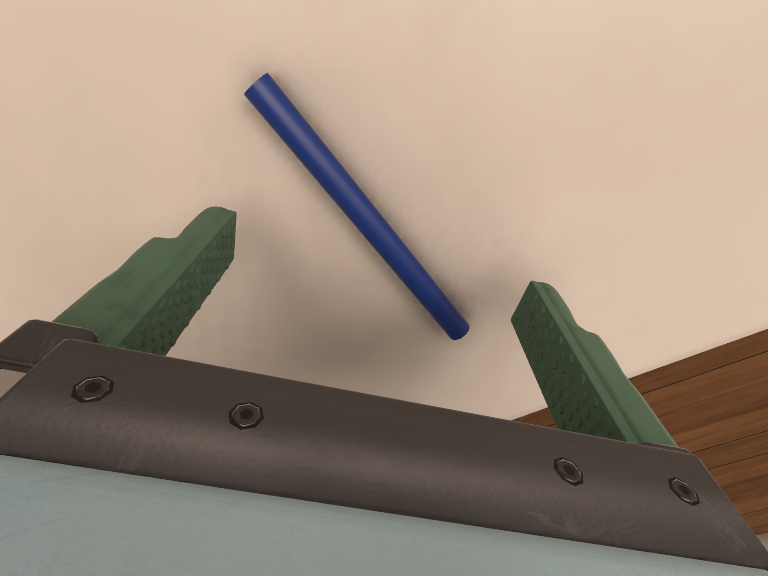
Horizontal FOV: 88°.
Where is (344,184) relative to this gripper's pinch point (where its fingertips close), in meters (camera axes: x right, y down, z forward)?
(-0.016, -0.034, 0.006)

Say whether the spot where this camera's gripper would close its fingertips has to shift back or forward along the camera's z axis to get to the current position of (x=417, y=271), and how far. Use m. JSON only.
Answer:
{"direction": "forward", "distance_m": 0.027}

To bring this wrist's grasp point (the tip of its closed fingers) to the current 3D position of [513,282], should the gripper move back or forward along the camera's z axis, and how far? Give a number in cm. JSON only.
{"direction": "forward", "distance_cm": 4.2}

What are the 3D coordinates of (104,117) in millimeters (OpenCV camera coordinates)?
(-109, -67, 157)

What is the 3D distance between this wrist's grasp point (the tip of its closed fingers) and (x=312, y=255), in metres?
0.049

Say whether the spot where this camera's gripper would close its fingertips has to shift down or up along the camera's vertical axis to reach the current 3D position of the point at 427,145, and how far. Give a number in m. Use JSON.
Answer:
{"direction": "up", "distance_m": 0.050}

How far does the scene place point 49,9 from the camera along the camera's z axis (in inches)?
5.45

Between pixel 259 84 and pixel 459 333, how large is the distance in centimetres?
13.6

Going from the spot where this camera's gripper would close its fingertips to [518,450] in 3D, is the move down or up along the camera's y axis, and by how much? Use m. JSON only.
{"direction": "down", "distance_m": 0.033}

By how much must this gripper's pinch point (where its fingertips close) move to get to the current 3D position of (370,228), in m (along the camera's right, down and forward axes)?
(-0.006, -0.018, 0.015)

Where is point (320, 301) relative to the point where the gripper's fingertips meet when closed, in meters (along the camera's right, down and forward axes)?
(-0.032, 0.014, 0.049)

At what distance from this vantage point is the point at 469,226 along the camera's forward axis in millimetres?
179

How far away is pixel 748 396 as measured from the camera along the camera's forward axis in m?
1.267

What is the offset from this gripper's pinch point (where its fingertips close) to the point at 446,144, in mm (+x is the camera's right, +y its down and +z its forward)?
(25, -51, 8)

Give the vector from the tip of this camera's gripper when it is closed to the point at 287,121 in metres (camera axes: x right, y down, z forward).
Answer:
(-0.035, -0.054, -0.007)

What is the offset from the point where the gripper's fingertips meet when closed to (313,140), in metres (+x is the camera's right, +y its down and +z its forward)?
(-0.027, -0.049, -0.002)

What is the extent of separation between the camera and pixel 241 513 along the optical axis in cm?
4.6

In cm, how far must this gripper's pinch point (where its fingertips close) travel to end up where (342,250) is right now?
4.0
